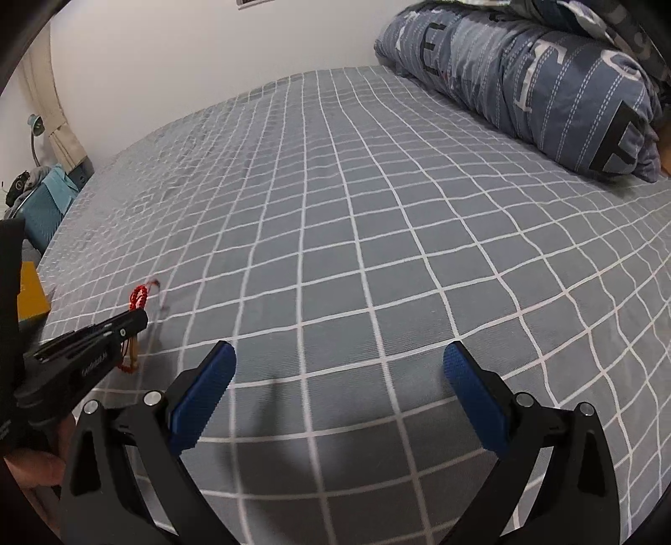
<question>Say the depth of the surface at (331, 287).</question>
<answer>Estimated at 19.0 cm.</answer>
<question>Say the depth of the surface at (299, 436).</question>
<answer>Estimated at 12.2 cm.</answer>
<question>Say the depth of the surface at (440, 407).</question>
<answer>Estimated at 12.2 cm.</answer>
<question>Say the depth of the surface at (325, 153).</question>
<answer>Estimated at 37.9 cm.</answer>
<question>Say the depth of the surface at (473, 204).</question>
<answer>Estimated at 22.9 cm.</answer>
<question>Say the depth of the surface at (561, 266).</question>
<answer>Estimated at 15.4 cm.</answer>
